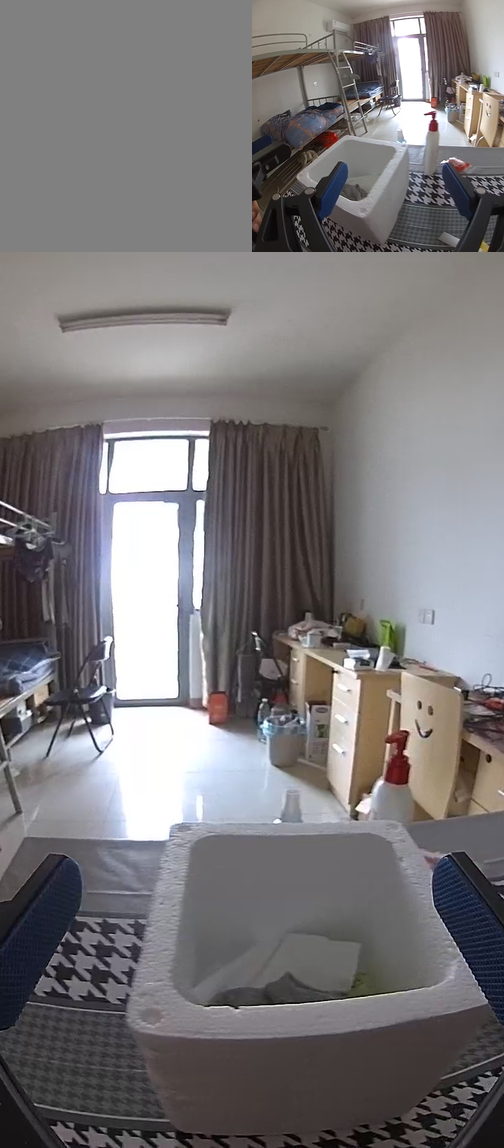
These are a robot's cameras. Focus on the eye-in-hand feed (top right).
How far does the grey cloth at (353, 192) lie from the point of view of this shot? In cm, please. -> Somewhere near 26.5cm.
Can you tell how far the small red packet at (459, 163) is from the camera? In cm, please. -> Roughly 34.8cm.
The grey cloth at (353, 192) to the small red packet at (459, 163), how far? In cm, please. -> It comes to 32.3cm.
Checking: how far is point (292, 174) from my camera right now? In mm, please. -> 1379mm.
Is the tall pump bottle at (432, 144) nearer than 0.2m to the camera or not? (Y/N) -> N
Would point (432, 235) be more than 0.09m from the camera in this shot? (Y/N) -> Y
